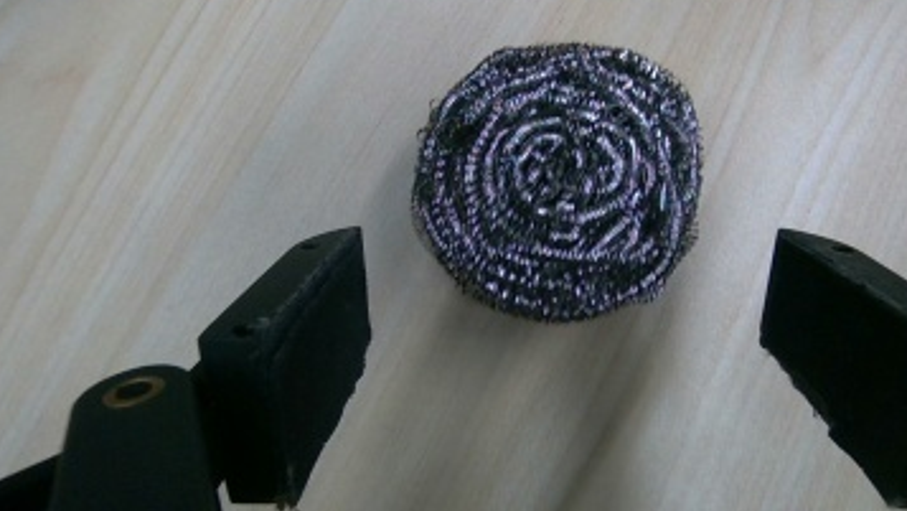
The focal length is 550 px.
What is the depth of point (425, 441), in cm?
13.1
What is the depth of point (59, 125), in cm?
13.9
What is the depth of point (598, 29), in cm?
14.7
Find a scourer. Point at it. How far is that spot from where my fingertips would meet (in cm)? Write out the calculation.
Where the fingertips would meet: at (565, 263), depth ≈ 11.4 cm
Scourer: at (560, 179), depth ≈ 10.0 cm
Forward = object depth - fingertip depth = 10.0 - 11.4 = -1.4 cm
Right of the fingertips ≈ -0.2 cm
Down from the fingertips ≈ -1.6 cm
Total distance = sqrt(forward^2 + right^2 + down^2) = sqrt((-1.4)^2 + (-0.2)^2 + (-1.6)^2) = 2.1 cm
